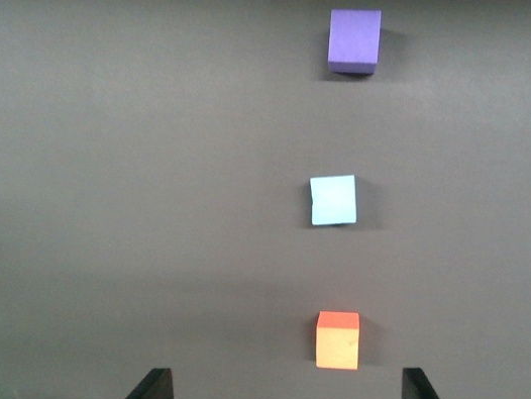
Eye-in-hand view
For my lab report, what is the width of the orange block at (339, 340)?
~6.2 centimeters

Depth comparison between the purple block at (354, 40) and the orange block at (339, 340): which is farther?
The orange block

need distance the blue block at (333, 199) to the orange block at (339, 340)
~20.1 centimeters

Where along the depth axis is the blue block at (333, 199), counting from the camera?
~52.3 centimeters

